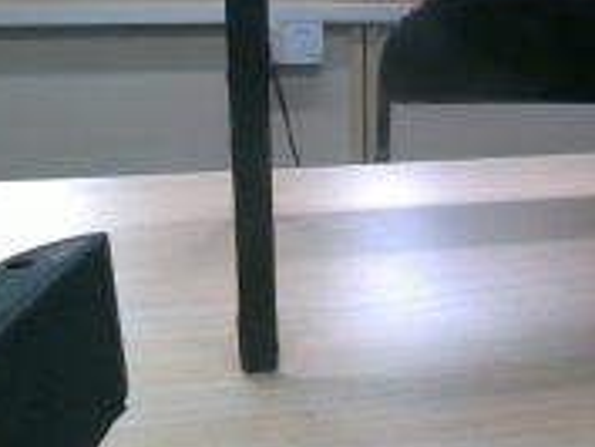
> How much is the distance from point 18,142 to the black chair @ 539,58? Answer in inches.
40.8 in
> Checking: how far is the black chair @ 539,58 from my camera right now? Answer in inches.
38.6 in
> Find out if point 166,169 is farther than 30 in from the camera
Yes
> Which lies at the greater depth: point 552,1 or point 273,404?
Point 552,1
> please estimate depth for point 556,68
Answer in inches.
38.9 in
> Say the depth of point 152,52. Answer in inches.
59.2 in
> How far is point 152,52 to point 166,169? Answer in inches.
9.5 in
